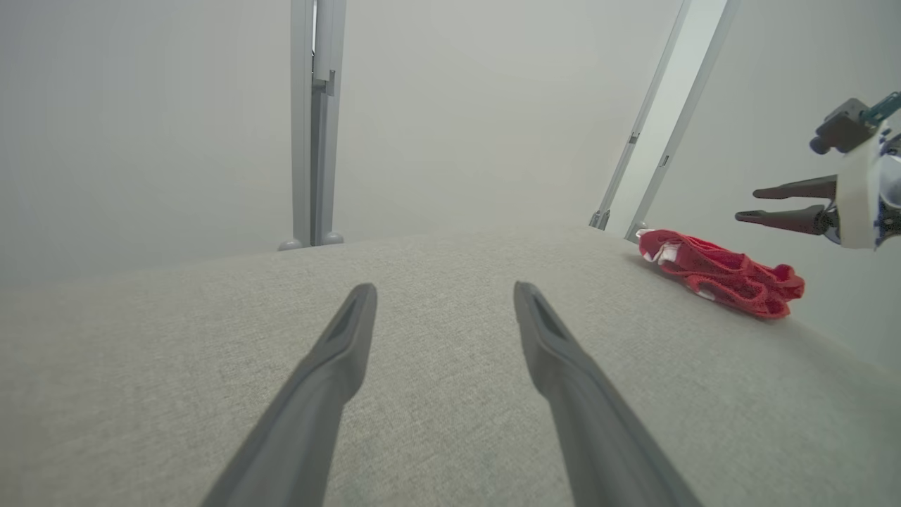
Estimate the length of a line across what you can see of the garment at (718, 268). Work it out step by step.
Physical span ≈ 5.3 cm
Edges: (709, 299), (725, 248)
Span in pixels = √((725 - 709)² + (299 - 248)²) = 53 px
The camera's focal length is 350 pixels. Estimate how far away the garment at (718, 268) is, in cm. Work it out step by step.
Depth = focal length · physical span / span in pixels = 350 · 5.3 / 53 = 35.0 cm
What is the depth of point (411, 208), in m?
0.70
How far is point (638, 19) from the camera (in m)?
0.83
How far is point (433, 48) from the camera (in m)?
0.56
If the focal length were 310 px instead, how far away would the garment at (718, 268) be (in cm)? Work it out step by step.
Depth = focal length · physical span / span in pixels = 310 · 5.3 / 53 = 31.0 cm
